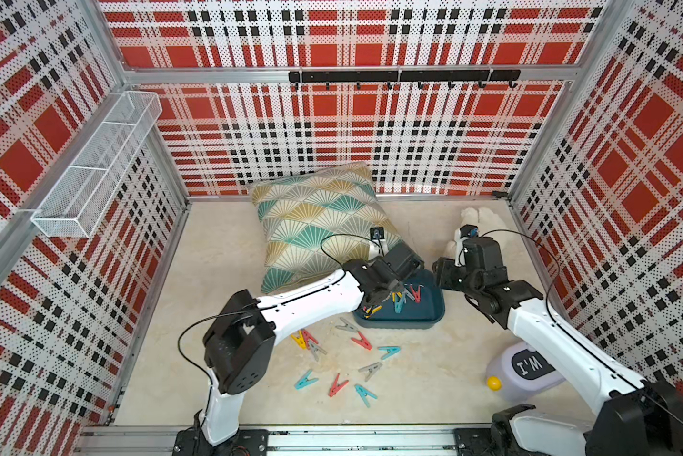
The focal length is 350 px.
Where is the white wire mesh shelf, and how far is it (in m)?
(78, 202), 0.706 m
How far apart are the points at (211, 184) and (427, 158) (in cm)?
76.8
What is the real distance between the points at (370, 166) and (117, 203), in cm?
77.4
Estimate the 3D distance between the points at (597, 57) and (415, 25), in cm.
45.9
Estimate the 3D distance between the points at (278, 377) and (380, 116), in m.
0.782
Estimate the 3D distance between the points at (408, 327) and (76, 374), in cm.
78.3
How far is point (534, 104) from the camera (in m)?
1.010
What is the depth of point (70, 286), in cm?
75.2
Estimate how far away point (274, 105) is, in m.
1.016
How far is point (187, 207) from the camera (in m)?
1.249
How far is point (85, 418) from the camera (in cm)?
79.0
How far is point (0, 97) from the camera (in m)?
0.596
